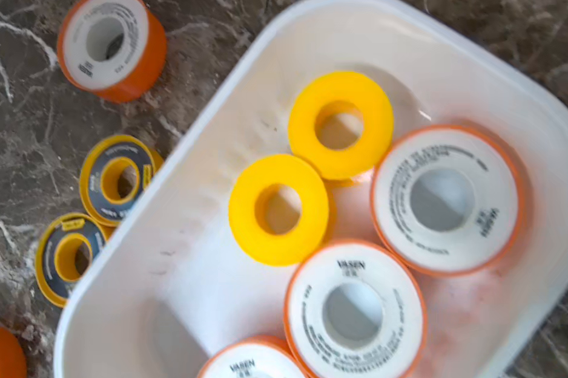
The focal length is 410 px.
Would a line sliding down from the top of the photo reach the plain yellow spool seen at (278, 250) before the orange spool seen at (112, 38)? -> No.
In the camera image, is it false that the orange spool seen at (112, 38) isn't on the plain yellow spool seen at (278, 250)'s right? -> No.
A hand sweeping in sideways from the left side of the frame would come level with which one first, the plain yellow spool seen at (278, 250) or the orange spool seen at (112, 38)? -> The orange spool.
